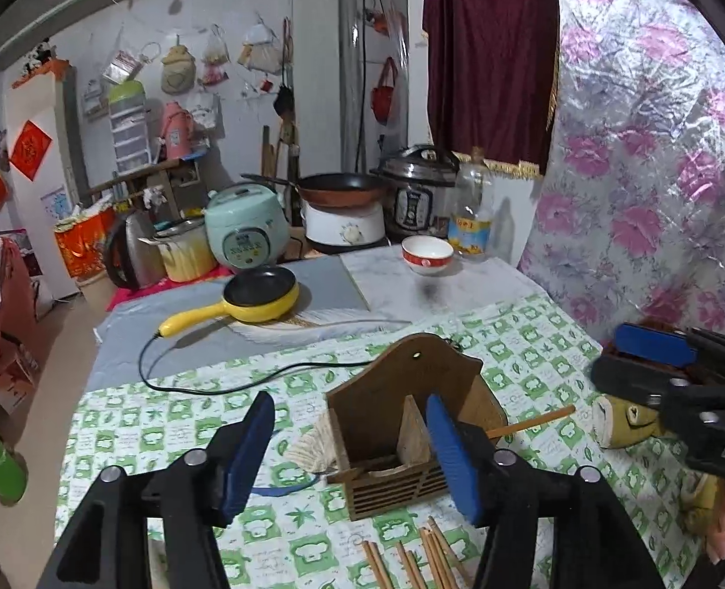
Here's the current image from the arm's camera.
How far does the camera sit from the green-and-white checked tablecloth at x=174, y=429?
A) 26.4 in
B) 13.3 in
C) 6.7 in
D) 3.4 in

B)

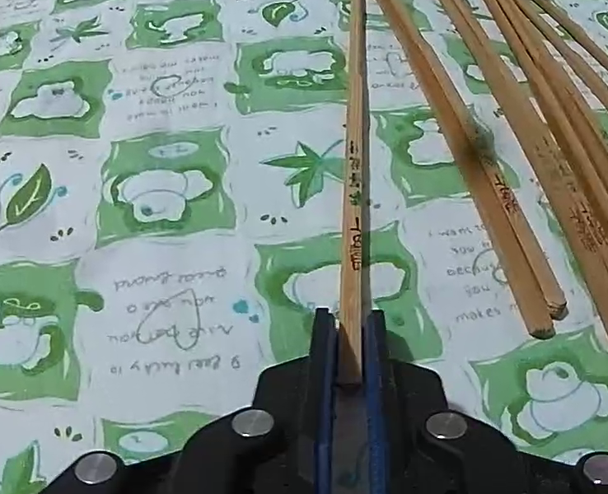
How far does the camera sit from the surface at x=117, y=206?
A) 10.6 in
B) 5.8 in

B)

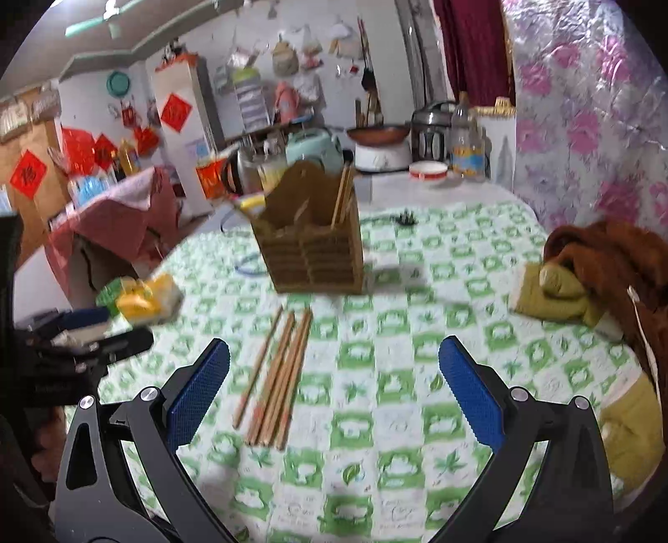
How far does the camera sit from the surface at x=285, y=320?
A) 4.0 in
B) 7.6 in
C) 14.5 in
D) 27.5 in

C)

